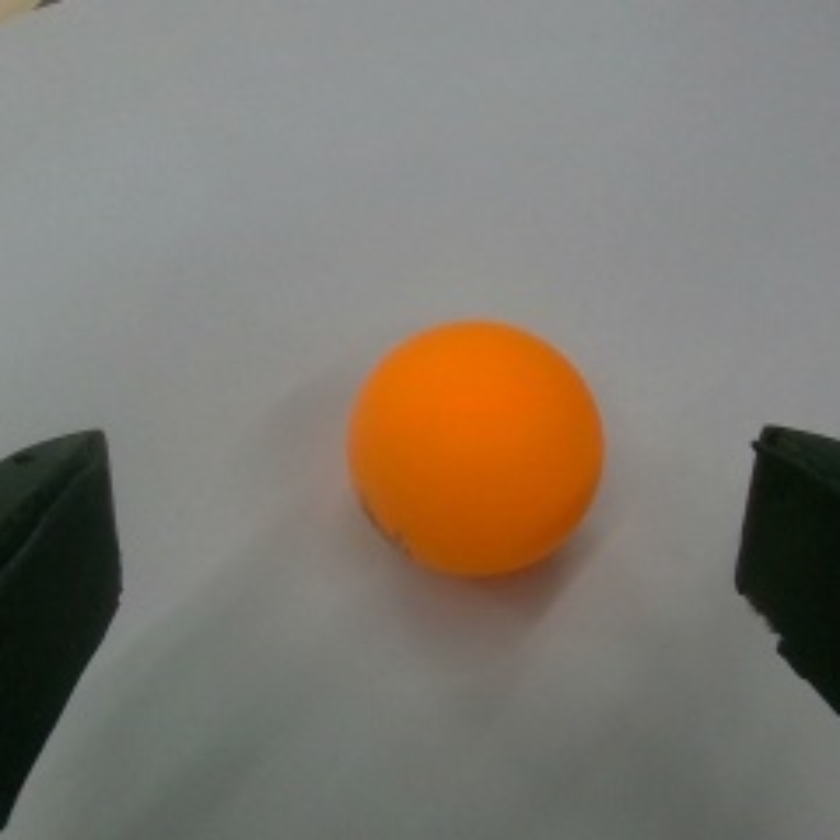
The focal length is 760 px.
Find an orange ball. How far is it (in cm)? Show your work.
Location: (474, 428)
Opposite edges: (387, 357), (565, 536)
Span in the image = sqrt((565 - 387)^2 + (536 - 357)^2) = 252 px
Actual span: about 3.7 cm
Depth = focal length * actual span / span in the image = 760 * 3.7 / 252 = 11.2 cm
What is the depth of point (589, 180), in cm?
19.3
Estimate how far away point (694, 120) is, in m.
0.21
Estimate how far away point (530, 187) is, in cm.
19.0
